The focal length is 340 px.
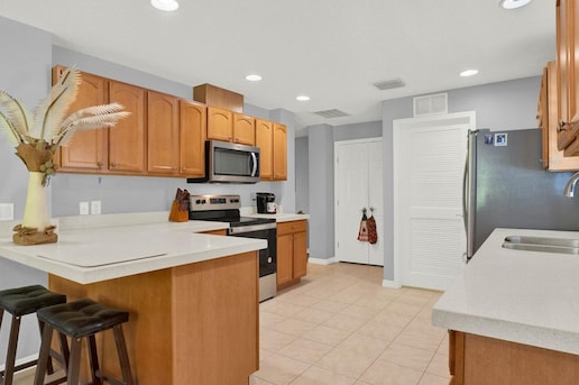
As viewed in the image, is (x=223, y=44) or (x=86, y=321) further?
(x=223, y=44)

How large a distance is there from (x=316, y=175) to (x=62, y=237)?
4.33m

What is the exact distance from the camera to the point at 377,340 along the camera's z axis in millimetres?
2801

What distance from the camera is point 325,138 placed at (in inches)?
238

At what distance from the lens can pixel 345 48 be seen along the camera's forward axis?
2.96 meters

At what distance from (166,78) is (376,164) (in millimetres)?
3535

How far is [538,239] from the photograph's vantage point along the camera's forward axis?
226 centimetres

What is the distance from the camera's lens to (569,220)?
2.63 meters

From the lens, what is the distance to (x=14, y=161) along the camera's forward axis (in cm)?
247

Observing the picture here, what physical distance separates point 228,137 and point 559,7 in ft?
10.3

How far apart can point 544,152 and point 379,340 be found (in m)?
1.92

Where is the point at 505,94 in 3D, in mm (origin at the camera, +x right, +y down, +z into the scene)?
(2417, -1088, 3786)

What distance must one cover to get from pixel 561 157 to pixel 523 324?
6.83 ft

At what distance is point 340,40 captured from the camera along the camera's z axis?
2817 mm

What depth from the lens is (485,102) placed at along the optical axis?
3.89 metres

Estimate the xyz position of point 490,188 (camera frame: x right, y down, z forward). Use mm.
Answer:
(1732, -36, 2889)

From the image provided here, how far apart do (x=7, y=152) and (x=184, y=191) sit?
151cm

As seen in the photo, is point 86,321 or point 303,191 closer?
point 86,321

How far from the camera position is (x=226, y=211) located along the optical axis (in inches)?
165

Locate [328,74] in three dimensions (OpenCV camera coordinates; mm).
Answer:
(411, -1242, 3614)

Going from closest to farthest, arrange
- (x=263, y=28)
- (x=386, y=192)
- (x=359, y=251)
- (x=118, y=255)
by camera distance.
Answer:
1. (x=118, y=255)
2. (x=263, y=28)
3. (x=386, y=192)
4. (x=359, y=251)

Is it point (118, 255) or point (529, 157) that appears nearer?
point (118, 255)

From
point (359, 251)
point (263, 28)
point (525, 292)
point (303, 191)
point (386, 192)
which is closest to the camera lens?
point (525, 292)
